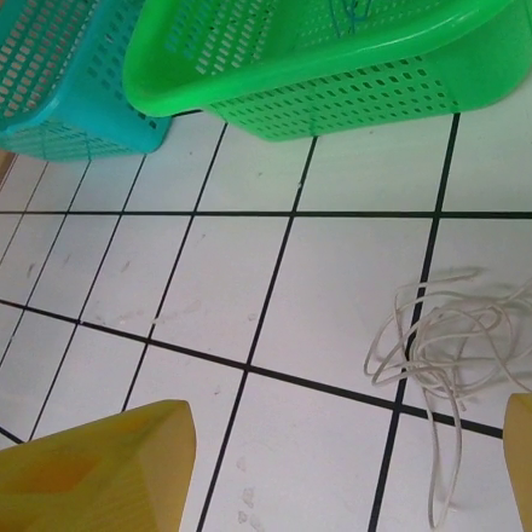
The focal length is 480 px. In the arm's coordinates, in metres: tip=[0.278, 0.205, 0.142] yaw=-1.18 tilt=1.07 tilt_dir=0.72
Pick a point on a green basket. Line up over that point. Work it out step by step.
Green basket: at (237, 41)
Spot straight below the gripper: (513, 467)
Offset right in the image ≈ -0.134 m
Offset up in the image ≈ 0.293 m
Image right, in the arm's axes = (cos(yaw), sin(yaw)) = (cos(-1.18), sin(-1.18)) = (0.381, -0.925)
Image up, in the arm's axes = (-sin(yaw), cos(yaw)) = (0.925, 0.381)
Move = offset right * image right + offset up * image up = -0.134 * (0.381, -0.925) + 0.293 * (0.925, 0.381) = (0.220, 0.236) m
Target = tip + move = (0.278, 0.205) + (0.220, 0.236) = (0.498, 0.441) m
Length of the move = sqrt(0.220^2 + 0.236^2) = 0.323 m
Lined up before moving (within 0.02 m)? 0.323 >= 0.02, so no
